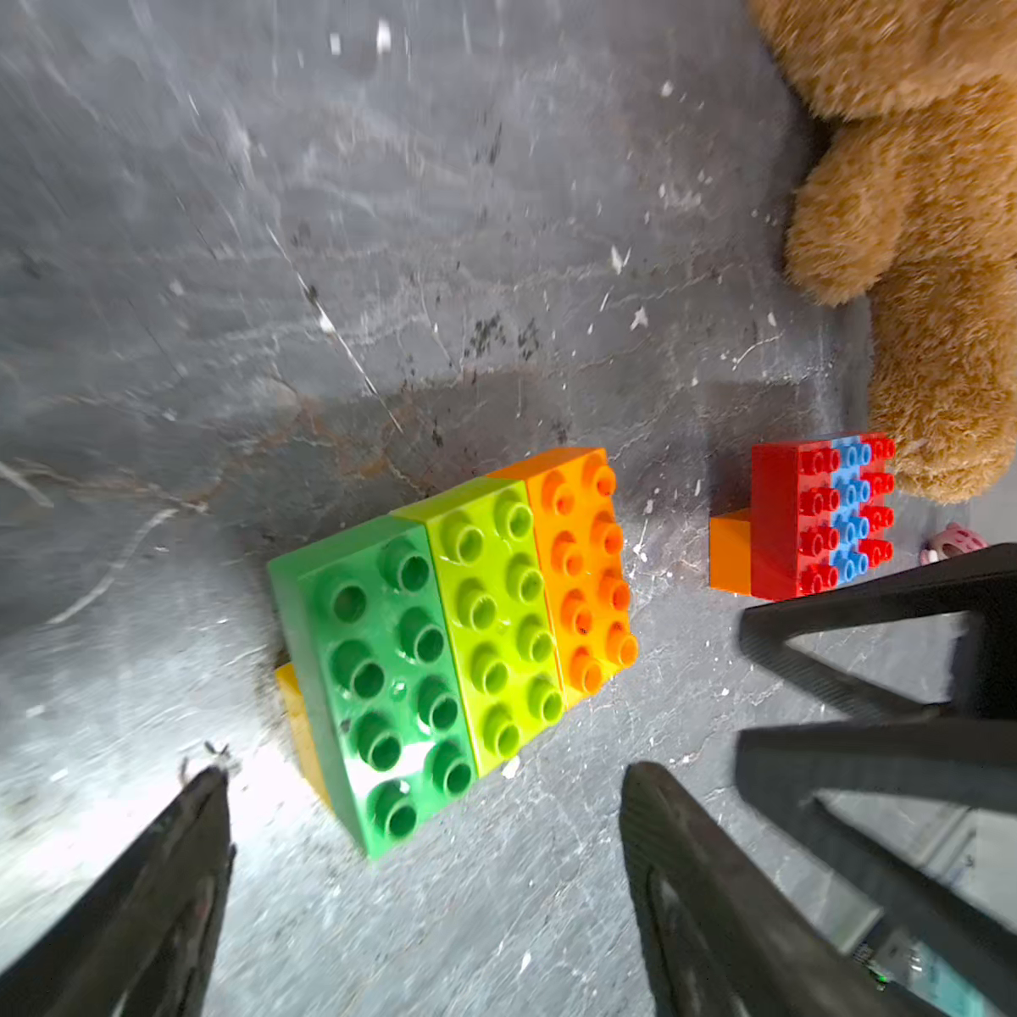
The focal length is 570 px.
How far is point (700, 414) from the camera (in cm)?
26.1
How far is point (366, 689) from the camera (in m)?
0.121
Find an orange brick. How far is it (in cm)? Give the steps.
Location: (730, 527)
Edges: (730, 514), (730, 591)
Size in the image = 591 − 514 = 77 px
Real size ≈ 3.4 cm
Distance = focal length × real size ÷ size in the image = 570 × 3.4 ÷ 77 = 25.2 cm
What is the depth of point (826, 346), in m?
0.336
